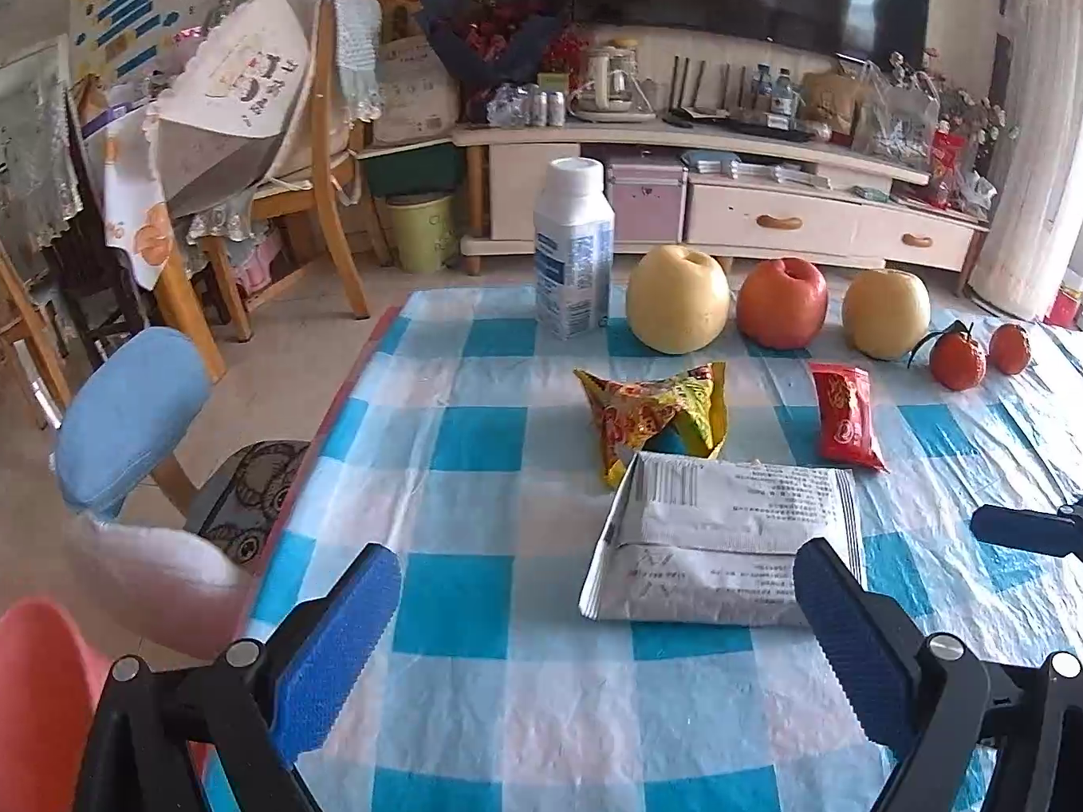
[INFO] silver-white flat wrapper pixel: (726, 545)
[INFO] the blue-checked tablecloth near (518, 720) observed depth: 6.9 in.
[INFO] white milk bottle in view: Yes.
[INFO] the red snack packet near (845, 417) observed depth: 11.2 in.
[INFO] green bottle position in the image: Green bottle not visible.
